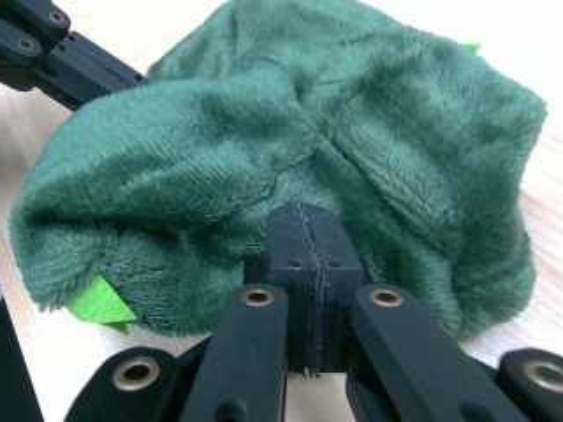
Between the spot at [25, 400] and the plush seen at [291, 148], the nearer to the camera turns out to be the plush seen at [291, 148].
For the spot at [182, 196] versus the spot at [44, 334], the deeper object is the spot at [44, 334].
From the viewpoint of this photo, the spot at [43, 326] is sixteen centimetres away.
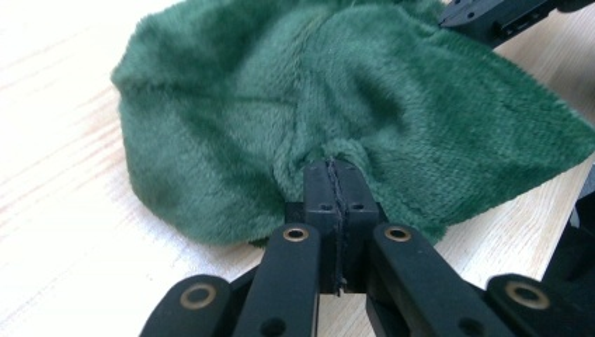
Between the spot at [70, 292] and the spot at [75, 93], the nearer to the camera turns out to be the spot at [70, 292].
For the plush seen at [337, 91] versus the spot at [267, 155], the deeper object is the plush seen at [337, 91].
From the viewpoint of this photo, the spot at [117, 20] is seventeen centimetres away.
